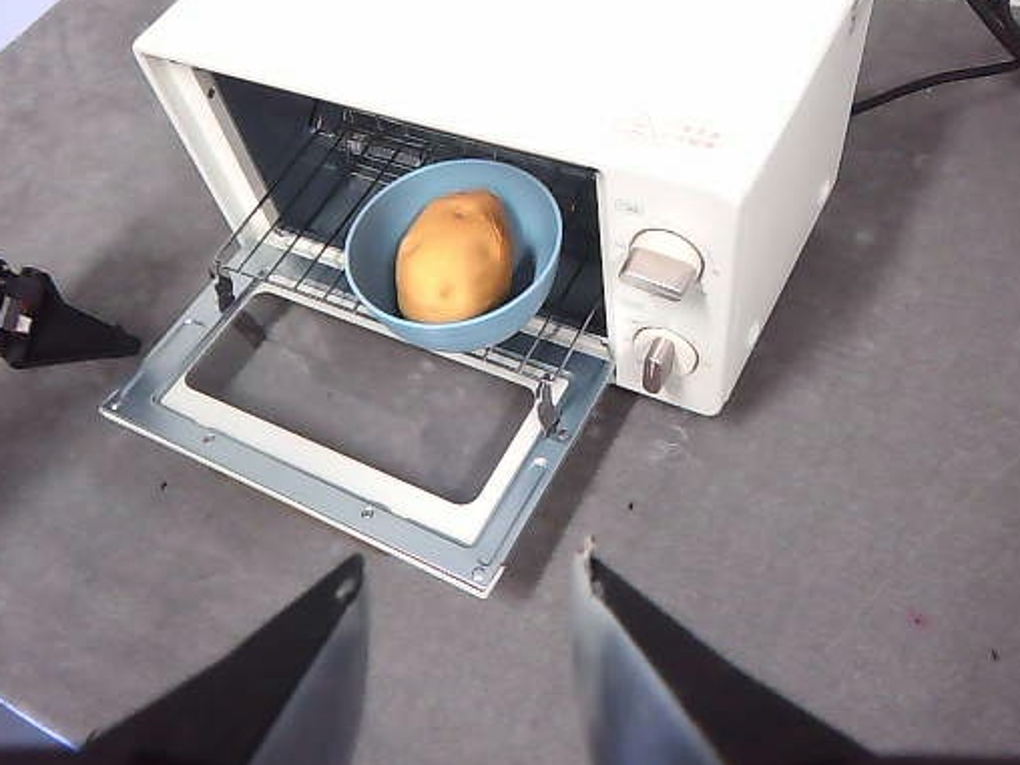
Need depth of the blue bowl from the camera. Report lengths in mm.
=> 514
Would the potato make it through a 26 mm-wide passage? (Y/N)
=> N
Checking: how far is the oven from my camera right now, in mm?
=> 448
